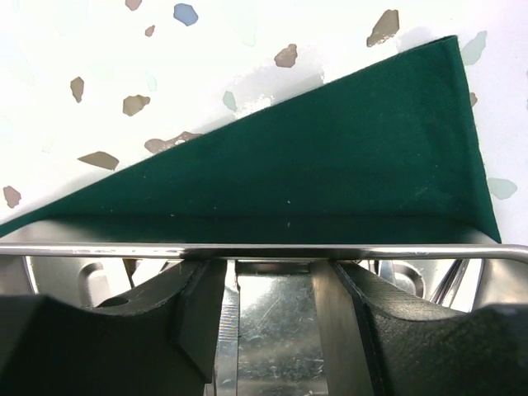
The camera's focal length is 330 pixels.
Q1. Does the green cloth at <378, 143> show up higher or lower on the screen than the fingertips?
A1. higher

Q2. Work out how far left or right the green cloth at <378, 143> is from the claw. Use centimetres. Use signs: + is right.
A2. 4.6

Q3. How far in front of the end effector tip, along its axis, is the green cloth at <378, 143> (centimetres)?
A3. 2.4

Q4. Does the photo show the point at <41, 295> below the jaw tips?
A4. yes

